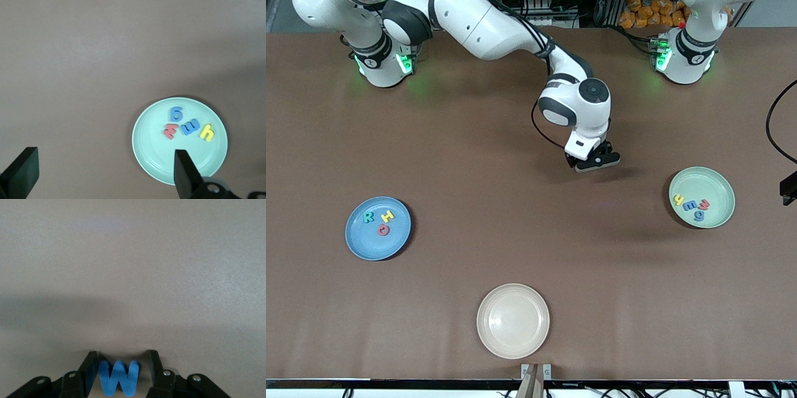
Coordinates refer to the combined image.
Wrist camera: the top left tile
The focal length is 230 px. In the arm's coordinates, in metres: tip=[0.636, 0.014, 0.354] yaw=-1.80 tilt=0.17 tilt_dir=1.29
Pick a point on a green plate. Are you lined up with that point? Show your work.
Green plate: at (157, 158)
Spot straight below the gripper: (144, 88)
Error right in the image: about 0.028 m
Error up in the image: about -0.162 m
Image right, in the arm's axes = (cos(yaw), sin(yaw)) = (cos(-1.80), sin(-1.80)) = (-0.227, -0.974)
Image up, in the arm's axes = (-sin(yaw), cos(yaw)) = (0.974, -0.227)
Move = error right * image right + error up * image up = 0.028 * (-0.227, -0.974) + (-0.162) * (0.974, -0.227) = (-0.164, 0.010) m
New position = tip + move = (0.636, 0.014) + (-0.164, 0.010) = (0.472, 0.024) m
Distance to move = sqrt((-0.164)^2 + 0.010^2) = 0.164 m
Lined up (within 0.02 m)? 0.164 >= 0.02, so no
